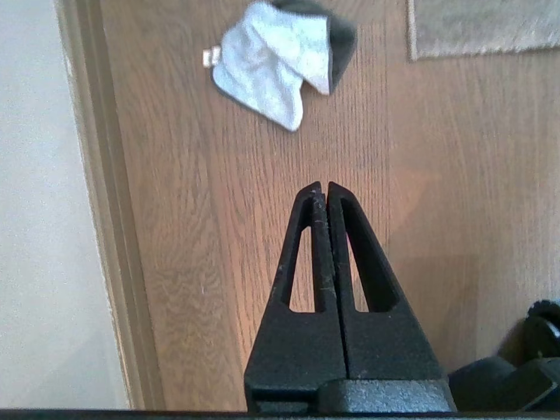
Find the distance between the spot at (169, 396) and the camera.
About 61.8 centimeters.
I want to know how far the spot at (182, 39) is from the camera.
About 50.5 centimeters.
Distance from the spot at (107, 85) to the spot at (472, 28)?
About 47.5 centimeters.
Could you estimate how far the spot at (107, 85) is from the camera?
About 51.0 centimeters.
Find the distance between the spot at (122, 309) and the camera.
About 52.2 centimeters.
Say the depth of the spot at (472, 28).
About 47.2 centimeters.
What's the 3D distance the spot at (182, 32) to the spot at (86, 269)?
About 32.4 centimeters.
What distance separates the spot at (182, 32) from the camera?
About 50.4 centimeters.
